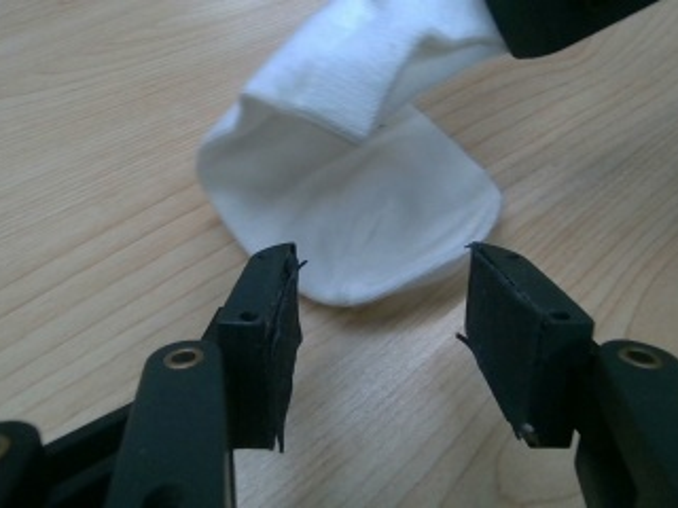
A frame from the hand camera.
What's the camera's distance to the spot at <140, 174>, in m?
about 0.167 meters
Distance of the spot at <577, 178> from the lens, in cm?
about 15.6 centimeters
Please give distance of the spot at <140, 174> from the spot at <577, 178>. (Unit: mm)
about 154 millimeters
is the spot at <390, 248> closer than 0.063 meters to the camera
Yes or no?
no
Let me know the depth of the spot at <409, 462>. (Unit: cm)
about 11.3 centimeters
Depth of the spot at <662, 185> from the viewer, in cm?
about 15.3 centimeters
